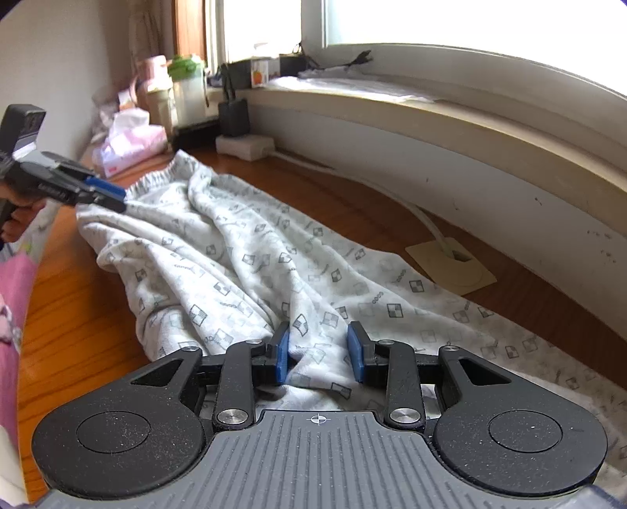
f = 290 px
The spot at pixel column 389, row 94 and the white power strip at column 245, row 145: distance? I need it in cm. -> approx. 24.1 centimetres
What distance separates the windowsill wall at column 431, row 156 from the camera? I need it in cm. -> approx. 25.9 centimetres
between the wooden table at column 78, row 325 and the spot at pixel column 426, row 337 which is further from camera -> the wooden table at column 78, row 325
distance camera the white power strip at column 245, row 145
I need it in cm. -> approx. 41.6 centimetres
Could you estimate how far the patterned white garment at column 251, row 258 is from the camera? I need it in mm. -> approx. 168 millimetres
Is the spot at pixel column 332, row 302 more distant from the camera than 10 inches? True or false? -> false
